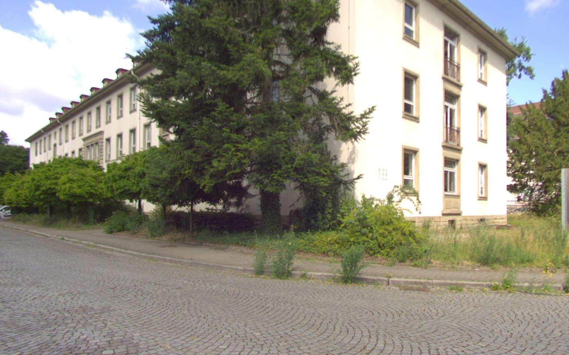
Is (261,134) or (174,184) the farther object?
(174,184)

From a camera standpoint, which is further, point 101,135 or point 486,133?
point 101,135

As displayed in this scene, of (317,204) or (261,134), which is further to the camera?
(317,204)

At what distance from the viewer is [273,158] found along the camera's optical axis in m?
11.6

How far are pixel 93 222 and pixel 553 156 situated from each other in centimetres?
3241

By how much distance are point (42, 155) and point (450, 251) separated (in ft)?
205

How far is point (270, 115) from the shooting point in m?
12.3

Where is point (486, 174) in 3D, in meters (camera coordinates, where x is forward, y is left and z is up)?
(23.98, -12.62, 0.16)

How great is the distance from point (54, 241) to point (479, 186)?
2359cm

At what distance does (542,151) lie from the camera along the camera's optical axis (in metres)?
26.4

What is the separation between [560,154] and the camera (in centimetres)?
2762

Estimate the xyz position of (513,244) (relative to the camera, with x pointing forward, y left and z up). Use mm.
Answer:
(9268, -5602, -1594)

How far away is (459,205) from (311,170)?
42.4 ft

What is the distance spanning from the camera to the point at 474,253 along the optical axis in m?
10.4

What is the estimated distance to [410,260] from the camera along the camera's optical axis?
9.97m

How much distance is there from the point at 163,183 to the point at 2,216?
157 ft

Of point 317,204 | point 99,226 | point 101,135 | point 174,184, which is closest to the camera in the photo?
point 174,184

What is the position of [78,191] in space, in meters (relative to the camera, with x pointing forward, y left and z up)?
(25.42, 13.11, -0.91)

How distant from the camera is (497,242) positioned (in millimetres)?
9441

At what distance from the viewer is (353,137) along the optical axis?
12382mm

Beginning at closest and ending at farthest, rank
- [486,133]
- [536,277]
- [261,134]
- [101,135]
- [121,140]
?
[536,277] → [261,134] → [486,133] → [121,140] → [101,135]

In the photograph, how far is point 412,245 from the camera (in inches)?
404

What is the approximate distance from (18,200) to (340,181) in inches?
1383
